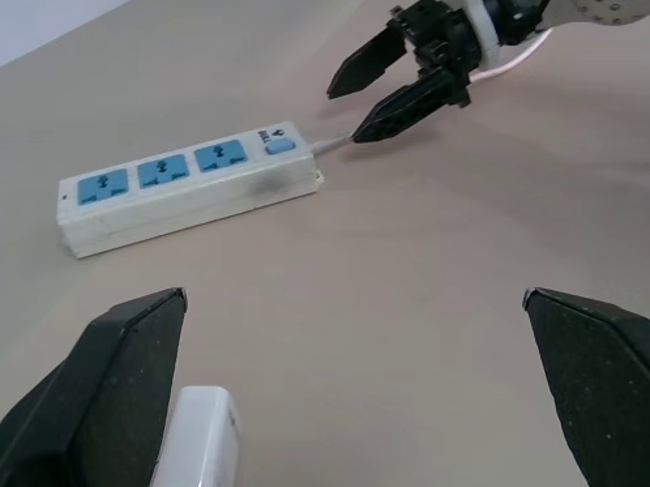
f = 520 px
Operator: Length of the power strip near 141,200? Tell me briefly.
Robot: Roughly 16.4 cm.
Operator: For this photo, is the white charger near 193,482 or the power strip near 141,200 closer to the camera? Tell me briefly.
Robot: The closer one is the white charger.
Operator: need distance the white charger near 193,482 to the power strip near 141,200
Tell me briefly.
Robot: Best guess: 19.1 cm.
